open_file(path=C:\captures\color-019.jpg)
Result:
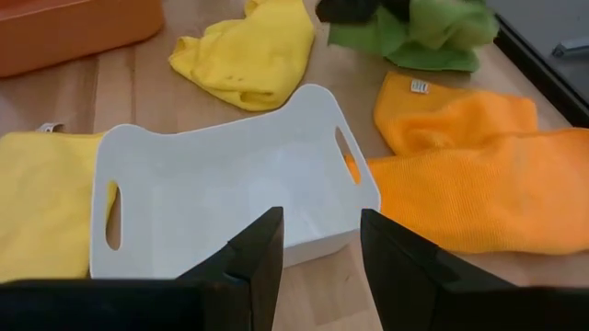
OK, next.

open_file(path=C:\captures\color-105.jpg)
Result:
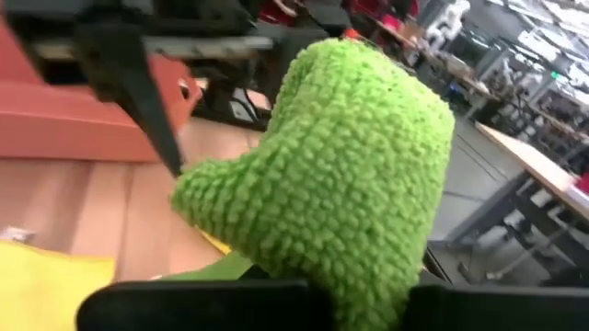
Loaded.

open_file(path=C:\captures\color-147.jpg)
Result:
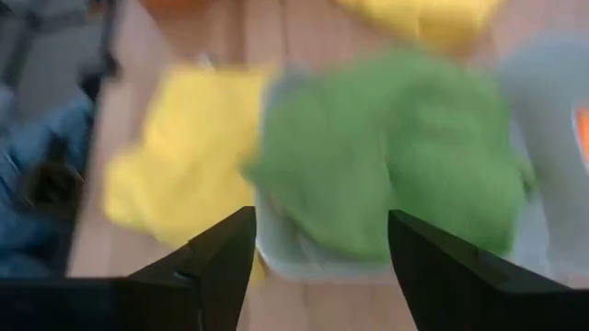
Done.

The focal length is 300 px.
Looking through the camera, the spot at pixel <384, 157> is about 175mm away.
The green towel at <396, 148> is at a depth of 176mm.
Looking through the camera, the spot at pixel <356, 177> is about 171mm away.
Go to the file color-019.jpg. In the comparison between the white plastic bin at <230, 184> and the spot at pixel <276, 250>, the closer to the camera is the spot at pixel <276, 250>.
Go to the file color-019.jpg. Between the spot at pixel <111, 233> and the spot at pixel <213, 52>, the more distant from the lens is the spot at pixel <213, 52>.
